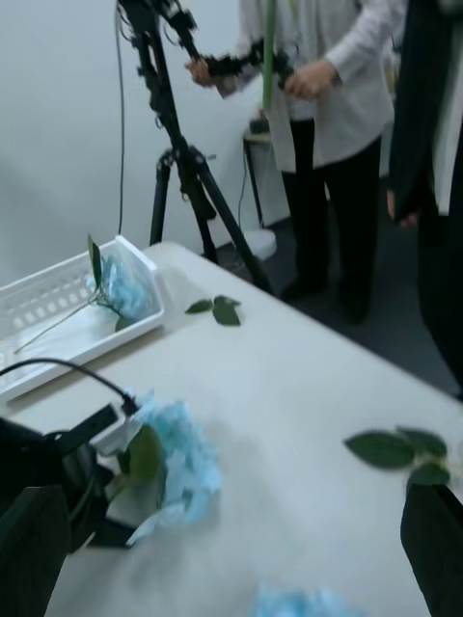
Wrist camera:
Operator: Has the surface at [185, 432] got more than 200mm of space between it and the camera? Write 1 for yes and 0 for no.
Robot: 1
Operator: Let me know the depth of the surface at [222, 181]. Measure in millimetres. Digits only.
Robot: 2439
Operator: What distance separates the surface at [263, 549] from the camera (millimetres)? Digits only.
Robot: 367
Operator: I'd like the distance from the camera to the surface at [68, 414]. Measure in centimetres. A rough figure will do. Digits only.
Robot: 59
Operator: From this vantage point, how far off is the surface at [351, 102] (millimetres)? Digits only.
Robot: 1198
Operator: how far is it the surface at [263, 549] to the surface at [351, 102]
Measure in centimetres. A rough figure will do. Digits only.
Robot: 127
